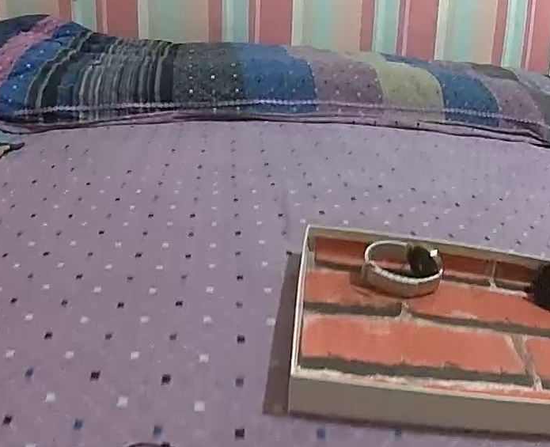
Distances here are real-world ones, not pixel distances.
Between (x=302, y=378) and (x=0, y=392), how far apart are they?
0.222 meters

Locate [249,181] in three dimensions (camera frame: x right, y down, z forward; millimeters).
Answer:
(-37, -63, 731)

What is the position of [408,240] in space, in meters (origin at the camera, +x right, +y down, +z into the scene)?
(0.142, 0.014, 0.508)

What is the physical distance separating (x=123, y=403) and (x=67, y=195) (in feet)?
1.435

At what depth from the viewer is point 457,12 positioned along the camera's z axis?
5.442 ft

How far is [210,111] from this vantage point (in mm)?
1091

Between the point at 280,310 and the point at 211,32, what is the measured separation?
1465 mm

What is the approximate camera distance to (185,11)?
161.1 centimetres

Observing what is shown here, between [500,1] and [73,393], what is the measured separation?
6.457ft

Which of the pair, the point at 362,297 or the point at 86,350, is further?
the point at 362,297

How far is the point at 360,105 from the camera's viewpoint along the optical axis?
1131 mm

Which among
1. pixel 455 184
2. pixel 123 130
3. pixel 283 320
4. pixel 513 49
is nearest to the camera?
pixel 283 320

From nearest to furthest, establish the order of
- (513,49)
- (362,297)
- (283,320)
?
1. (283,320)
2. (362,297)
3. (513,49)

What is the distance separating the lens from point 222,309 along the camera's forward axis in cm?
42.1

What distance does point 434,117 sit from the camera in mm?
1154

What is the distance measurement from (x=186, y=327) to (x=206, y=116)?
776 millimetres

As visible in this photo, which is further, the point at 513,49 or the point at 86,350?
the point at 513,49

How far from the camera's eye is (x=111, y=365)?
0.341 meters

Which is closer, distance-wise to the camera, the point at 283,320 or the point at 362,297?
the point at 283,320

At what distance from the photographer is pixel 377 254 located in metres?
0.491

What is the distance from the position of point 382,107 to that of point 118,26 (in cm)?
102.6

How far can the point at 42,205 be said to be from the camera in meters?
0.625

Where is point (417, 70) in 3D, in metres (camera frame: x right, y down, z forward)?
(0.371, -0.417, 1.207)
